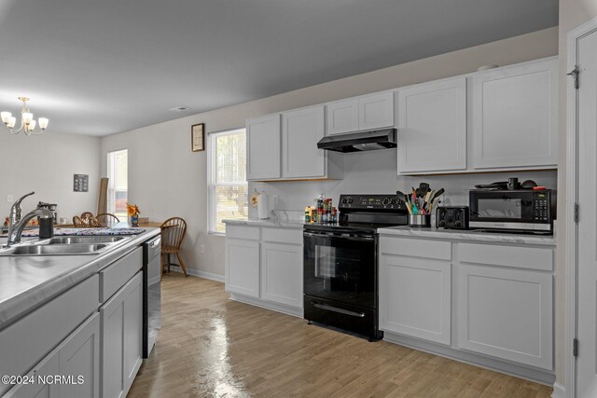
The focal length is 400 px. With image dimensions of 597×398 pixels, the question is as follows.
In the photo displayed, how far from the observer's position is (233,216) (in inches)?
222

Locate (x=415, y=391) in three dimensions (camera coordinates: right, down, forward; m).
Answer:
(0.72, 1.18, 2.44)

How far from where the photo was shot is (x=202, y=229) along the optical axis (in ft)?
19.7

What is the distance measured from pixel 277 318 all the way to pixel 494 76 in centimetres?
283

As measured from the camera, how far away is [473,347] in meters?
2.75

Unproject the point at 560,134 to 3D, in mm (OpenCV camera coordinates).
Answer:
(1542, -379, 2344)

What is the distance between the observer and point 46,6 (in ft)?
8.69

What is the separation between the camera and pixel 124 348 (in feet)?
7.06

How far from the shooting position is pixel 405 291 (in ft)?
10.2

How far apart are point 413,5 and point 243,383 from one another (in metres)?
2.71

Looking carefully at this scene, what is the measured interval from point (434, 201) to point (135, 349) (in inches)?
102

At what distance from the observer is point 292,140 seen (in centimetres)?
424

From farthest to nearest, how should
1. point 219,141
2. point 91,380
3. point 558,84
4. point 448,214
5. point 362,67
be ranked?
point 219,141, point 362,67, point 448,214, point 558,84, point 91,380

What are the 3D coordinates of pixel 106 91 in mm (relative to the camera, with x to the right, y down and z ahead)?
(-2303, -1289, 4777)

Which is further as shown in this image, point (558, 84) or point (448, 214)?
point (448, 214)

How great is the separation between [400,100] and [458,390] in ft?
7.35

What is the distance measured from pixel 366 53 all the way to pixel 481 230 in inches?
71.2

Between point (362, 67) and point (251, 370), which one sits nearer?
point (251, 370)

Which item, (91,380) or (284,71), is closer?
(91,380)

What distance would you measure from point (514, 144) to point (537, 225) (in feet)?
1.95

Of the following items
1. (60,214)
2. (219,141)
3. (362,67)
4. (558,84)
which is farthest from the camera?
(60,214)

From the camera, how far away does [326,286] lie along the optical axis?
3.58 meters

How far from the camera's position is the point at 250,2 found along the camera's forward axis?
2604 mm
